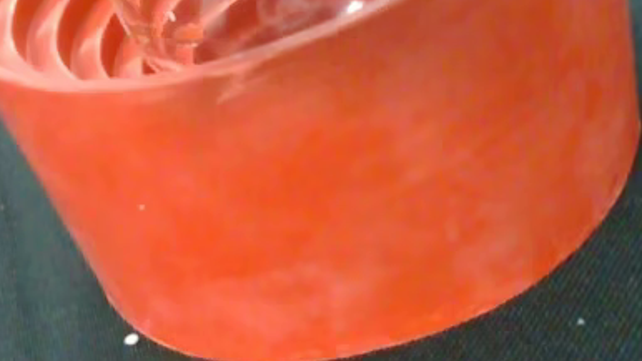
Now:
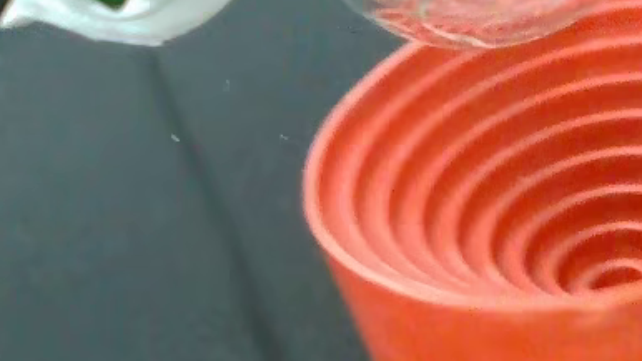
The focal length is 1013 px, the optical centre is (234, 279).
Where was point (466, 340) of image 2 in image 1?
[108, 134]
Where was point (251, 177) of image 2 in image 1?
hidden
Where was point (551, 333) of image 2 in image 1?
[193, 113]
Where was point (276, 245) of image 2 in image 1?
hidden
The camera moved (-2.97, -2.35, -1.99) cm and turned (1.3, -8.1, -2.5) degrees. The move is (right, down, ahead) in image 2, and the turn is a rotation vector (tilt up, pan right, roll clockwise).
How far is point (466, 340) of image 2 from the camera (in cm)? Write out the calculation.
In image 1: (108, 134)
Lens distortion: small
Corrected for the turn = (108, 134) rotated by (-1.3, 8.1, 2.5) degrees = (258, 156)
Parallax in x = 258 - 466 = -208 px
Pixels from centre = 258 - 234 = 24 px
Depth = (focal length * move right - pixels from centre * move ahead) / parallax = (1013 * (-2.97) - 24 * (-1.99)) / (-208) = (-3008.61 - (-47.76)) / (-208) = -2960.85 / (-208) = 14.2 cm
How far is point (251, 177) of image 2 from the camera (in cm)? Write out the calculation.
In image 1: hidden, so can't triangulate
Depth by eye ~ 28.5 cm
